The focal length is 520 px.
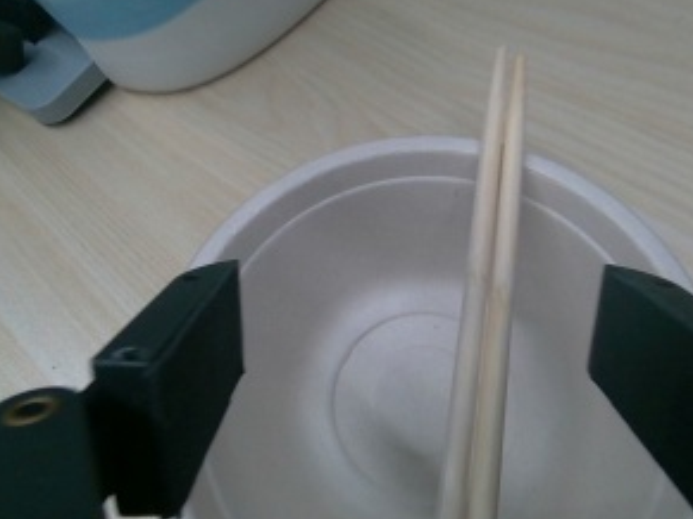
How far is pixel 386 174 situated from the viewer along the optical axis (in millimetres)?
151

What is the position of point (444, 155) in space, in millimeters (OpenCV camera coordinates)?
(28, -29, 146)

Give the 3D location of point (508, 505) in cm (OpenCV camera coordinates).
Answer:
(4.4, 6.8, 14.0)

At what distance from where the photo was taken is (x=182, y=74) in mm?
225

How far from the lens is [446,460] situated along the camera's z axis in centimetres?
10.6

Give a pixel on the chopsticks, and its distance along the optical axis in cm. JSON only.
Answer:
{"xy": [489, 315], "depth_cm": 11.8}

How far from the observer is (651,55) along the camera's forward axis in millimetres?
214

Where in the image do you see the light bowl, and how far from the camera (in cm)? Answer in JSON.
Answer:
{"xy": [339, 363], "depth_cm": 16.6}

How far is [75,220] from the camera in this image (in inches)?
8.19

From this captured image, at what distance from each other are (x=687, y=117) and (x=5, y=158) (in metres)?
0.284

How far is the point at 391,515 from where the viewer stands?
14.3 centimetres

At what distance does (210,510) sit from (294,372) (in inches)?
2.04

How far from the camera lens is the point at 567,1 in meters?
0.236

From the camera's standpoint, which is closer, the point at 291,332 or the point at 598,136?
the point at 291,332

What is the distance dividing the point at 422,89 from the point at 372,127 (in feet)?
0.096

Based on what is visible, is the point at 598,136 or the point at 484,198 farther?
the point at 598,136

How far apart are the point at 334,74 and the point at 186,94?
67 mm

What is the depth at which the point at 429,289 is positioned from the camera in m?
0.174

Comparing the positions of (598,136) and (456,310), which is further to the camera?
(598,136)
